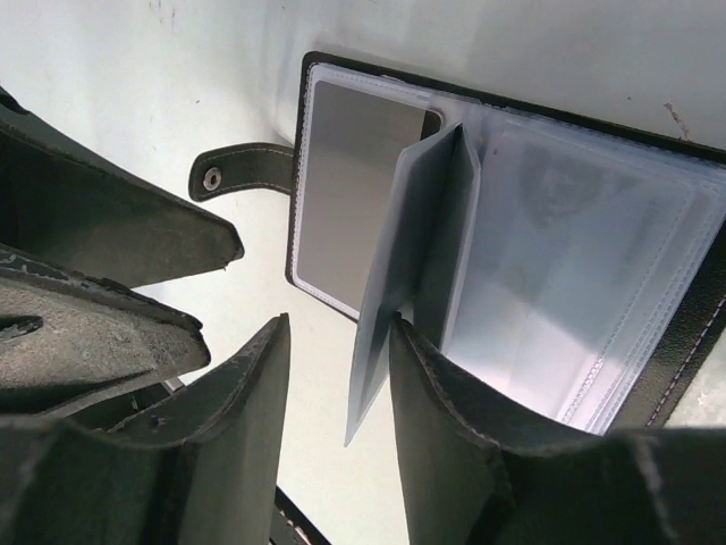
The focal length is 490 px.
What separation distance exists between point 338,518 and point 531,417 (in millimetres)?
238

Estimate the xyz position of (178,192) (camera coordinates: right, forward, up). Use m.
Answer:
(-0.111, 0.289, 0.048)

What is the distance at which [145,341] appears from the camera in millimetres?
108

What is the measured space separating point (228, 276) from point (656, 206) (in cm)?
21.7

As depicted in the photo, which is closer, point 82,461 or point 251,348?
point 82,461

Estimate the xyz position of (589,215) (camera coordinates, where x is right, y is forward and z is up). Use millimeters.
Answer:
(65, 143, 16)

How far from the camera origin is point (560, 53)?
0.135m

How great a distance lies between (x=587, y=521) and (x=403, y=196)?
0.097 m

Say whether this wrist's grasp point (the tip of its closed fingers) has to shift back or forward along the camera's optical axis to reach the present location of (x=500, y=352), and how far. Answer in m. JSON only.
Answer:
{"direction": "forward", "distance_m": 0.024}

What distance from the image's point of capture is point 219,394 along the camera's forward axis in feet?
0.283

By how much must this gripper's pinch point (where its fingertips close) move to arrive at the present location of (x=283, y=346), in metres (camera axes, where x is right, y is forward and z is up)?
(-0.013, -0.021, -0.003)

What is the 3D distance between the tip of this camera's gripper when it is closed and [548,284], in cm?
6.8

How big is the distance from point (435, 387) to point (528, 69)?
10.1cm

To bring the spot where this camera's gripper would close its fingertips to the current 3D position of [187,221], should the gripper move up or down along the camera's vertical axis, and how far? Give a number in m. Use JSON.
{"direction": "up", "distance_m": 0.033}

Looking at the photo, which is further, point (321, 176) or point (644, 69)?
point (321, 176)

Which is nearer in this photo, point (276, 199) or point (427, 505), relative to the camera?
point (427, 505)

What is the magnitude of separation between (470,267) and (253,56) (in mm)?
133

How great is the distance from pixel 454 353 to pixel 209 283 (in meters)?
0.172

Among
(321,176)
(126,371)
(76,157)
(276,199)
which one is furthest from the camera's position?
(276,199)

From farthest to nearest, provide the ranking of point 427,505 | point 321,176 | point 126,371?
1. point 321,176
2. point 126,371
3. point 427,505

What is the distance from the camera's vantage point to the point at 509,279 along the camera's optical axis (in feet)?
0.540

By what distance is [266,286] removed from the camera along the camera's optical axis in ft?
0.852

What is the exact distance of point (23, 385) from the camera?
10.9 centimetres

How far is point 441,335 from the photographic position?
15.9cm

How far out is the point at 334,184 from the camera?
20.4 centimetres

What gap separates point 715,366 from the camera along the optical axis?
13.4 cm

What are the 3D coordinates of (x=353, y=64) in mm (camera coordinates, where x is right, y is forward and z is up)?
(-4, 181, 77)
